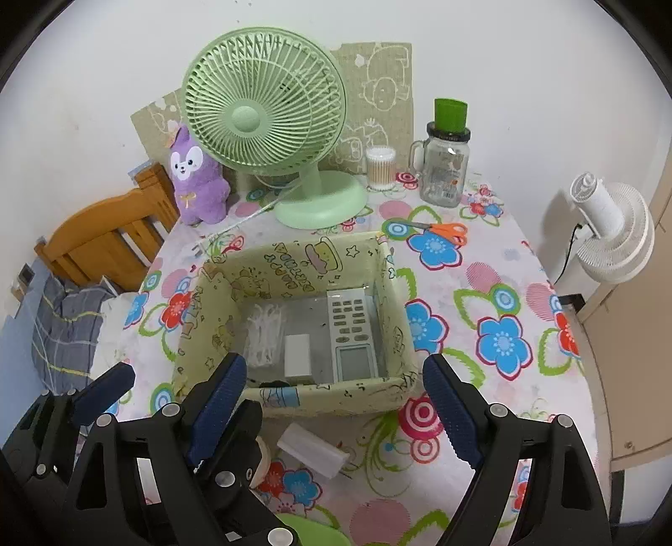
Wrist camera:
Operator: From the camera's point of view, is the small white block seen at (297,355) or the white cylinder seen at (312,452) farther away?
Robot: small white block
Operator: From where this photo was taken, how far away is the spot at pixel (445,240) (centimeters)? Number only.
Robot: 36.6
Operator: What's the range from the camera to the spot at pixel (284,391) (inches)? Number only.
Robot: 6.6
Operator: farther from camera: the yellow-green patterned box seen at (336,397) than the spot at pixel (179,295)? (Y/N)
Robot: N
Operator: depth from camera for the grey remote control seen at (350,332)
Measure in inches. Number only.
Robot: 10.5
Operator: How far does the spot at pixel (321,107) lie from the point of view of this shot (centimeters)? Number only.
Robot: 23.3
